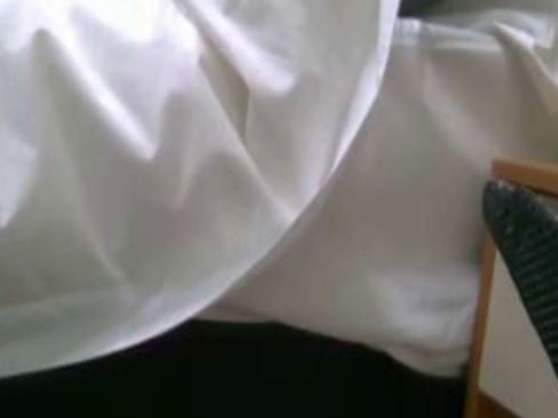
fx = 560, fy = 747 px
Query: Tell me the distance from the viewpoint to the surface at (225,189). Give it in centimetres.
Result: The surface at (225,189) sits about 26.2 centimetres away.
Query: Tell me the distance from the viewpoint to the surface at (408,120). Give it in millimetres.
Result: Roughly 419 millimetres.
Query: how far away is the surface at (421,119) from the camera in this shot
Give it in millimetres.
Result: Close to 425 millimetres.
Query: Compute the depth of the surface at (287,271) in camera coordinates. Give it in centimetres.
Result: About 37.8 centimetres.
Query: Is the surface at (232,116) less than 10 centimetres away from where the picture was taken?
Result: no
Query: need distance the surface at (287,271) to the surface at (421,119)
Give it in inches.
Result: 5.3 inches or so.
